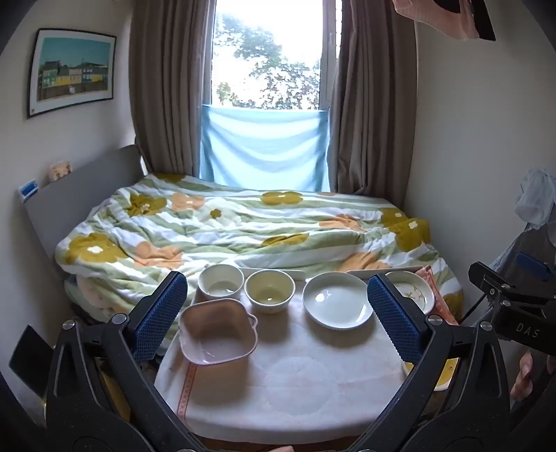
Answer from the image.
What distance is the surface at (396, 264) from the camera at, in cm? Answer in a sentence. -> I'd say 84.4 centimeters.
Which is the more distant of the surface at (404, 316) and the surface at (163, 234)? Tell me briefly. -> Probably the surface at (163, 234).
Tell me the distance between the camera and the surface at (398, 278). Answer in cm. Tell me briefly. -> Roughly 53.6 centimeters from the viewpoint.
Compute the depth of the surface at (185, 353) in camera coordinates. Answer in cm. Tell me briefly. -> Looks like 29.2 centimeters.
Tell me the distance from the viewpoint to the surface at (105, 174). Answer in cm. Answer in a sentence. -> I'd say 101.3 centimeters.
